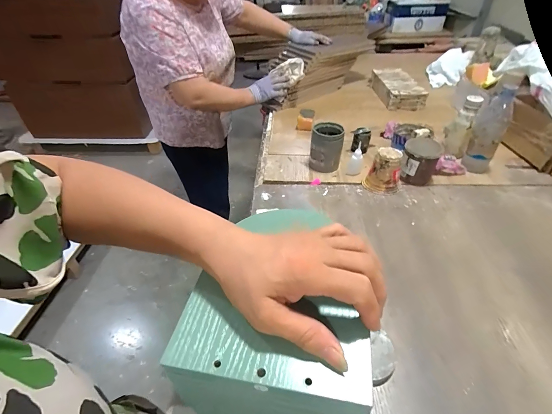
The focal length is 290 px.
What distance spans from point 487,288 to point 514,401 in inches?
6.97

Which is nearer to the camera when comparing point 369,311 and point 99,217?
point 369,311

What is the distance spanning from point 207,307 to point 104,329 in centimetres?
148.0

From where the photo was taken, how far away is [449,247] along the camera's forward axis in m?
0.584

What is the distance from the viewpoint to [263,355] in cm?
20.7

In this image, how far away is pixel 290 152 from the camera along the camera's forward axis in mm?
889

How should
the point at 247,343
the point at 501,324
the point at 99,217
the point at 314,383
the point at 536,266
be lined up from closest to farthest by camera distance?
the point at 314,383, the point at 247,343, the point at 99,217, the point at 501,324, the point at 536,266

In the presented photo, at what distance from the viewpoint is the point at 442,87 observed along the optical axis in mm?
1309

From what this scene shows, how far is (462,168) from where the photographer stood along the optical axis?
2.594 ft

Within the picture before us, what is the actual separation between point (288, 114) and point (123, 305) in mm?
1241

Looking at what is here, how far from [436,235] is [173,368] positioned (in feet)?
1.900

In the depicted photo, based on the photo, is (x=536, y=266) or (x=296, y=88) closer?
(x=536, y=266)

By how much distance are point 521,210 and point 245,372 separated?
0.773 metres

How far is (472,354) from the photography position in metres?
0.435

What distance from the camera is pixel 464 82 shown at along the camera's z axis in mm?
1091

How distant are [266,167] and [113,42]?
1945 millimetres

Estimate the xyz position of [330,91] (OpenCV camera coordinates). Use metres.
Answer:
(0.239, -0.505, 1.280)

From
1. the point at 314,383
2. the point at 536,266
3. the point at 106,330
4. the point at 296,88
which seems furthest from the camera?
the point at 106,330

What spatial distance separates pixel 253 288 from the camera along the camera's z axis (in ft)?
0.670

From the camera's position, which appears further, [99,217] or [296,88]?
[296,88]

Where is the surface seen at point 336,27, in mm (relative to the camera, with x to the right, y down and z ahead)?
(358, -1055, 1712)

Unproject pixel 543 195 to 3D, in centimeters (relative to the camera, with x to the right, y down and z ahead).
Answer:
(66.0, -2.7, 71.8)

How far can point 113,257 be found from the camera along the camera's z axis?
5.458 ft
